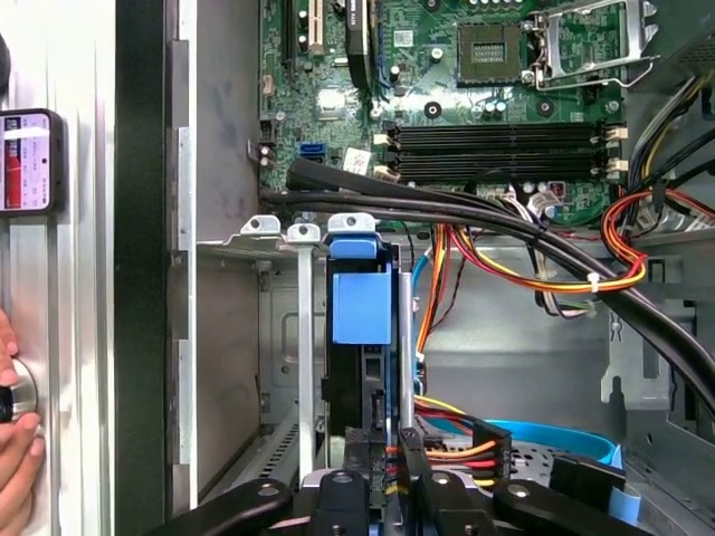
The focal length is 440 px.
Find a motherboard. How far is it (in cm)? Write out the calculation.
Position in the image: (408, 92)
Endpoints: (260, 101), (623, 115)
Apparent span = √((623 − 260)² + (115 − 101)²) = 363 px
Physical span ≈ 24.5 cm
Distance = focal length × physical span / apparent span = 440 × 24.5 / 363 = 29.7 cm
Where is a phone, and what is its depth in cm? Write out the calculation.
Position in the image: (30, 133)
Endpoints: (32, 109), (32, 214)
Apparent span = 214 − 109 = 105 px
Physical span ≈ 7.9 cm
Distance = focal length × physical span / apparent span = 440 × 7.9 / 105 = 33.1 cm
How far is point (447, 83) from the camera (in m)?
0.300
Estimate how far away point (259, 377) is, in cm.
31.7
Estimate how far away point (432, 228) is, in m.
0.246
